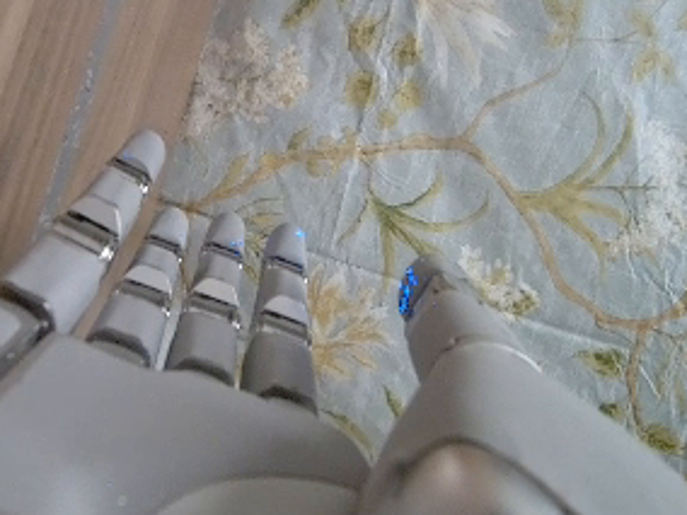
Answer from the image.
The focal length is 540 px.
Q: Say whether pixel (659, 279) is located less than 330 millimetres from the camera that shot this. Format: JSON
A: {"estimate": false}
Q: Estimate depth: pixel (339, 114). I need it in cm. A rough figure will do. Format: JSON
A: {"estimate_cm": 52}
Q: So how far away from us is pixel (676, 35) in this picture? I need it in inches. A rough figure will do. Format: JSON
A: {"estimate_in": 22}
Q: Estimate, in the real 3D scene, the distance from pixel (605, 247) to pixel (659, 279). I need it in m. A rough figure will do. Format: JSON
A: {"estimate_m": 0.06}
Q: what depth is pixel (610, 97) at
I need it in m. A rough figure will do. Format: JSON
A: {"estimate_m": 0.54}
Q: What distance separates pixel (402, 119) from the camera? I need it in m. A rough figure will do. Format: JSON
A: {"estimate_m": 0.52}
